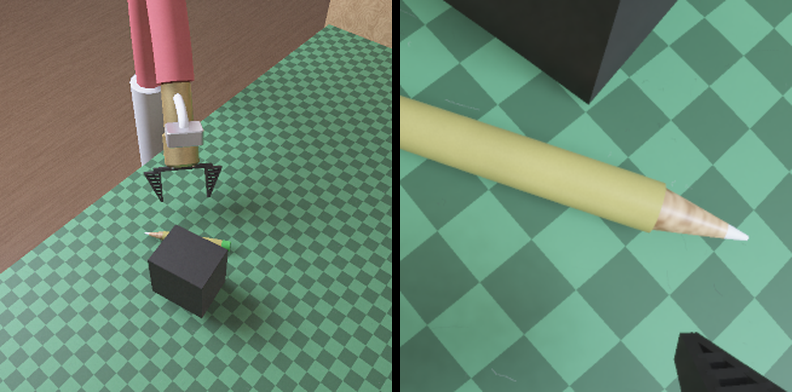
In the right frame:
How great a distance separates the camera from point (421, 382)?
0.161 metres

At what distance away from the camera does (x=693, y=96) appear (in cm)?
20.0

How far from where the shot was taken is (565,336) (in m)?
0.172

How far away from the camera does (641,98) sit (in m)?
0.197

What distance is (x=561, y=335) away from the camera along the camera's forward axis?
0.172m

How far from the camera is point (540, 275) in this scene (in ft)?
0.576

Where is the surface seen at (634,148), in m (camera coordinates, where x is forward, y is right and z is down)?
(0.191, 0.013, -0.016)

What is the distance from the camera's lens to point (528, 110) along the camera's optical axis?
0.189m

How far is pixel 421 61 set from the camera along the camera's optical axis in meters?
0.189

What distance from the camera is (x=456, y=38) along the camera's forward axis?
0.193 m
